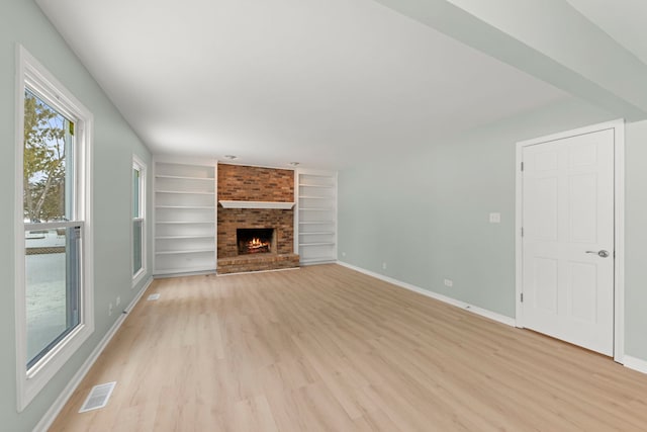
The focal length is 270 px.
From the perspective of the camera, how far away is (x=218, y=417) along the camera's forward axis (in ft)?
5.66

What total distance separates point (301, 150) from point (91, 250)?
340 centimetres

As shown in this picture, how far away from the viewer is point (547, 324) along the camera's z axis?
2.94 metres

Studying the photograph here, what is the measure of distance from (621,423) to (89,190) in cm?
413

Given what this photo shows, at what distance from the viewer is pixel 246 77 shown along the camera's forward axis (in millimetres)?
2340

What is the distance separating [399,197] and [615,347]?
3.27 metres

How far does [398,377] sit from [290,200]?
5177mm

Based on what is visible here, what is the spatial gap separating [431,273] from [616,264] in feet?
7.11

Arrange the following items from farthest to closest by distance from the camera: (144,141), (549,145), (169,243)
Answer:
(169,243) → (144,141) → (549,145)

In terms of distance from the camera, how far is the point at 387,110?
3.06 m

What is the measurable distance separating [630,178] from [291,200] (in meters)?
5.67

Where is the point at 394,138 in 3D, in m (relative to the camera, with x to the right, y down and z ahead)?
(1.08, -1.18, 4.13)

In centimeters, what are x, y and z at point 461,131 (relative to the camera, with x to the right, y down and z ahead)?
(193, -119, 380)

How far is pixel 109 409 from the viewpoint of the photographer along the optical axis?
1796 mm

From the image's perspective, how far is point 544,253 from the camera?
2988 mm

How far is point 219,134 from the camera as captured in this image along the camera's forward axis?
3957 millimetres

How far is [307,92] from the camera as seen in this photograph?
103 inches

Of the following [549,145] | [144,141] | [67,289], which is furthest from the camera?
[144,141]

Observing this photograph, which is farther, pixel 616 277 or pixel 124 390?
pixel 616 277

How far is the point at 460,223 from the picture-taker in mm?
3916

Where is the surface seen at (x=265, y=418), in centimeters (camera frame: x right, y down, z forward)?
(-37, 128, 172)

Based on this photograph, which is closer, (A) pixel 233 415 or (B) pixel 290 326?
(A) pixel 233 415
